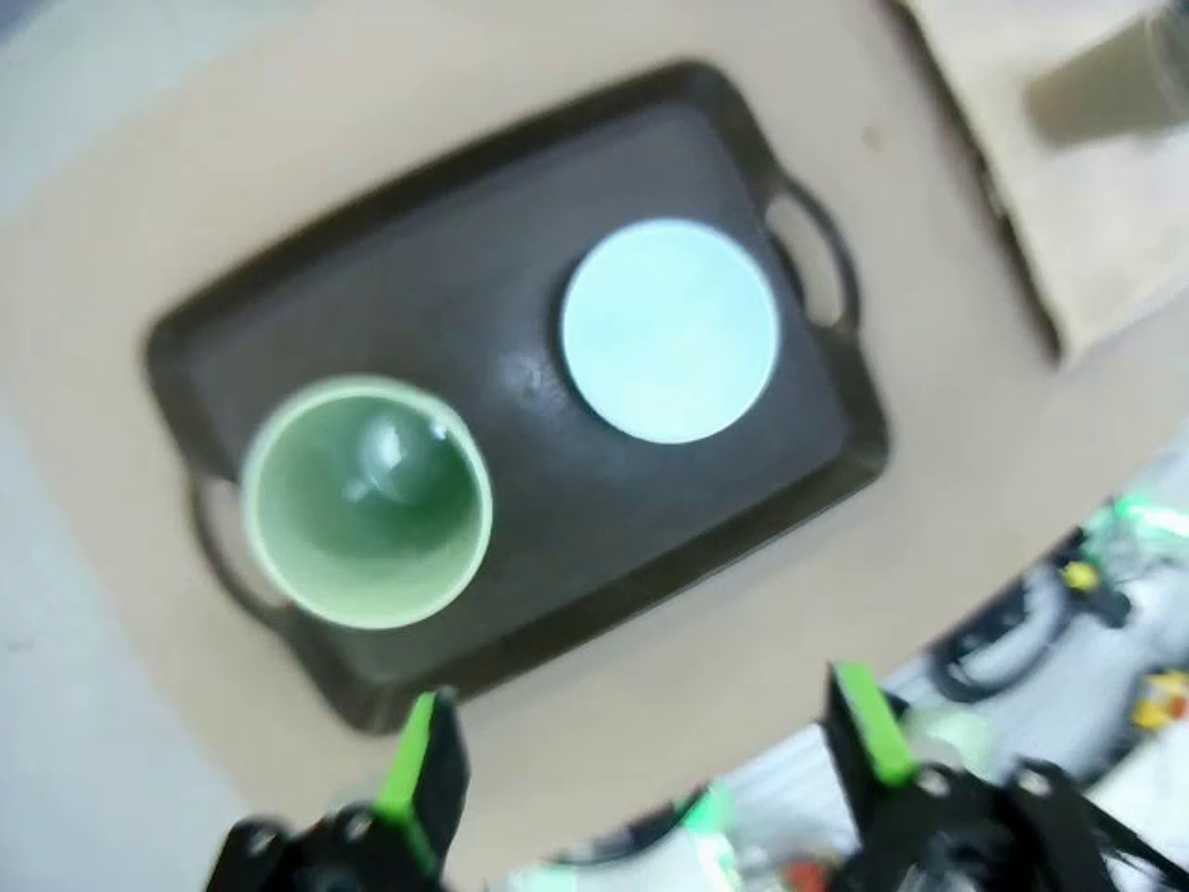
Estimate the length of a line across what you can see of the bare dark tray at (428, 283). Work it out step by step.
True size ~ 28.2 cm
Endpoints: (410, 176), (636, 610)
Size in pixels = sqrt((636 - 410)**2 + (610 - 176)**2) = 489 px
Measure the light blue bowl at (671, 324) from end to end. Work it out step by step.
True size ~ 11.6 cm
Endpoints: (670, 220), (670, 443)
Size in pixels = 443 - 220 = 223 px
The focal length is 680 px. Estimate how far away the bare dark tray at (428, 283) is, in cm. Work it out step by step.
Distance from the camera = focal length * true size / size in pixels = 680 * 28.2 / 489 = 39.2 cm
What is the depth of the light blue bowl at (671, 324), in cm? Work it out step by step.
Distance from the camera = focal length * true size / size in pixels = 680 * 11.6 / 223 = 35.4 cm
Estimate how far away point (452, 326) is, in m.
0.38
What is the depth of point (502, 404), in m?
0.39
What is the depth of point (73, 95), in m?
0.31
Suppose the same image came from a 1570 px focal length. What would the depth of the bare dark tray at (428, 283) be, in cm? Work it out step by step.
Distance from the camera = focal length * true size / size in pixels = 1570 * 28.2 / 489 = 90.5 cm
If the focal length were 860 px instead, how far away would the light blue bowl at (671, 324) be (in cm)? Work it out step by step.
Distance from the camera = focal length * true size / size in pixels = 860 * 11.6 / 223 = 44.7 cm
